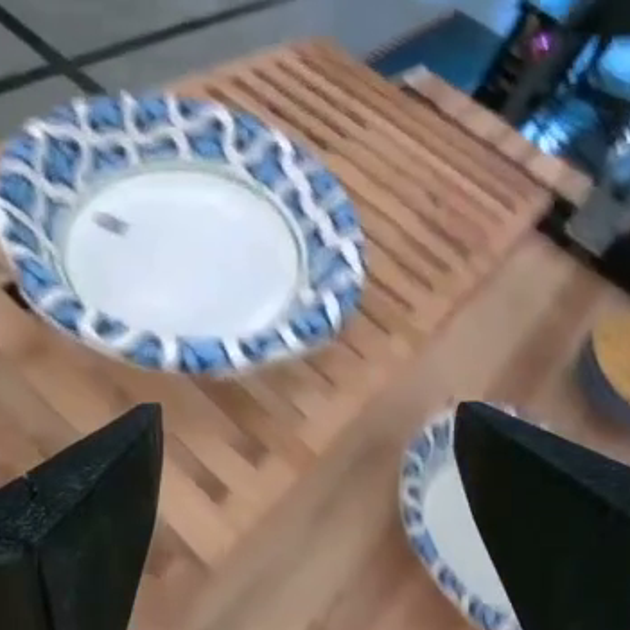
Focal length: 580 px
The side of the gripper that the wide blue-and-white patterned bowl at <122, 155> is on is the left.
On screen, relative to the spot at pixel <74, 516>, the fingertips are higher.
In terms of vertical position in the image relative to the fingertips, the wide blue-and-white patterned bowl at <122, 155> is further up.
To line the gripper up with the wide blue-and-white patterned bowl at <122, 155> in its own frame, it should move 3.3 inches to the left and 1.5 inches up.
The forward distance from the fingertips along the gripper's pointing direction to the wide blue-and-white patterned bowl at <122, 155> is 8.9 inches.
